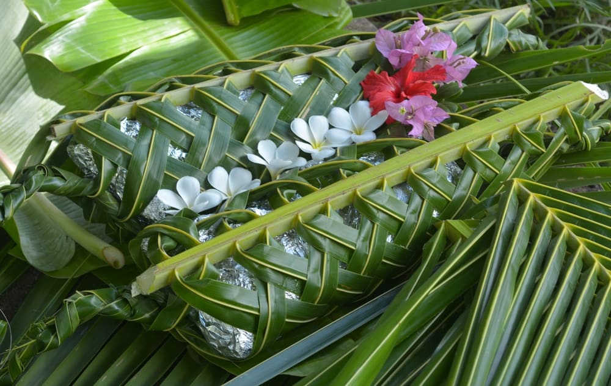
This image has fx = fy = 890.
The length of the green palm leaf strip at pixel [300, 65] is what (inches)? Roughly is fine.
22
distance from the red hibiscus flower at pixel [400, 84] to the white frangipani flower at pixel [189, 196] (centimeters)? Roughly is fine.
28
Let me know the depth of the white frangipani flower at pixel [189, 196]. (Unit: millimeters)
941
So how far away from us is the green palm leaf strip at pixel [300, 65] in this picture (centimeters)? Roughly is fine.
103
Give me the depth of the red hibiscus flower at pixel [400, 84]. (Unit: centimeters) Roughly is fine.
103
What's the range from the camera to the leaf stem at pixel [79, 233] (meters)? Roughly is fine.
1.00
